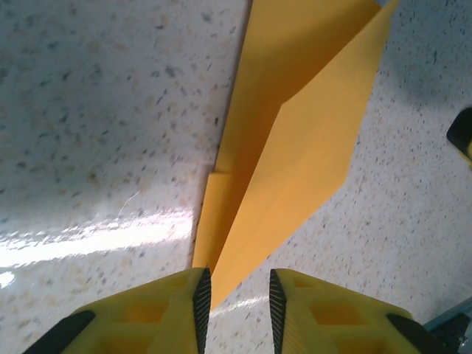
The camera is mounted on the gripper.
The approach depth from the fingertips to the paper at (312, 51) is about 9.2 cm.
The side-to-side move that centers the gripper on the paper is 3.6 cm right.
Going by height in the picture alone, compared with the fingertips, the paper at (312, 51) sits higher.
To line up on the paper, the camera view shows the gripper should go up.
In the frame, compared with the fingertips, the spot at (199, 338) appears lower.
